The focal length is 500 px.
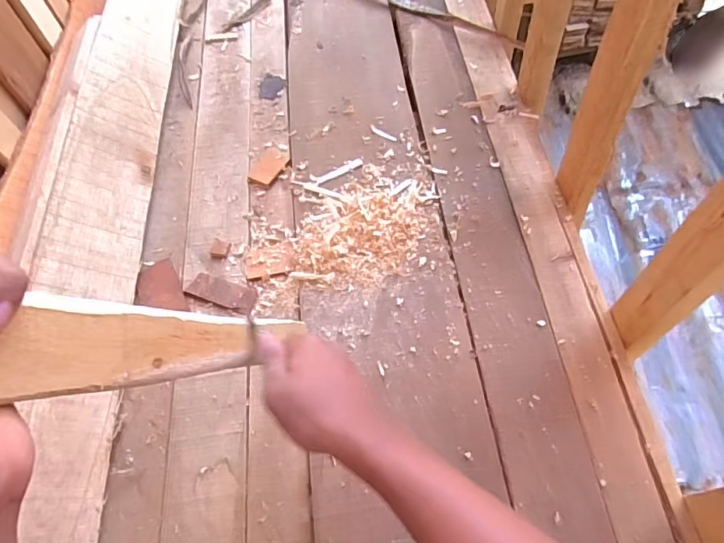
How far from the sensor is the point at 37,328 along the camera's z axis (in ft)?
0.707

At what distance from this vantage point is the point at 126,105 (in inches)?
29.37

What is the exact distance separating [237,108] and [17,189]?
1.106 ft

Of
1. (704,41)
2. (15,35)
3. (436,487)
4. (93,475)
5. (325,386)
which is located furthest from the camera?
(704,41)

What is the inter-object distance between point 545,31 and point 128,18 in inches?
26.23

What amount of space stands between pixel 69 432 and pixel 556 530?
497mm

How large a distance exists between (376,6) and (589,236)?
2.143ft

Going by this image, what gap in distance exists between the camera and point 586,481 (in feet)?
1.630

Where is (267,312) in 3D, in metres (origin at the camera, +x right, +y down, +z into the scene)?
(-0.118, 0.051, 0.616)

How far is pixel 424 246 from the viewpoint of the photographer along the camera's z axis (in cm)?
64.0

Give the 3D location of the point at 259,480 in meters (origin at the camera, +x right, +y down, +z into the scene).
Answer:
(-0.107, 0.219, 0.518)

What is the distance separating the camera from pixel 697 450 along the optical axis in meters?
0.959

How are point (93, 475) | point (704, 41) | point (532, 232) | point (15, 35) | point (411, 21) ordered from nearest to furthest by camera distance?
point (93, 475) → point (532, 232) → point (15, 35) → point (411, 21) → point (704, 41)

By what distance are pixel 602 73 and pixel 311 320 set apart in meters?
0.423

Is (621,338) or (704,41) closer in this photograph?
(621,338)

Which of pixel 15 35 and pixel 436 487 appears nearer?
pixel 436 487

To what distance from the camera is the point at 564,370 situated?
55.3cm

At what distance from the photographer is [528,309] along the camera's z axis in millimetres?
585

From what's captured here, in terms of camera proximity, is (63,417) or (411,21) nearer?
(63,417)

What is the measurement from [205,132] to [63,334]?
62.1cm

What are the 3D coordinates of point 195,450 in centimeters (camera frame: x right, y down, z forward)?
(-18.0, 19.3, 53.5)

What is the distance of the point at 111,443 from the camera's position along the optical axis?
0.535 metres

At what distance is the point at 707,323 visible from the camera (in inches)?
40.43
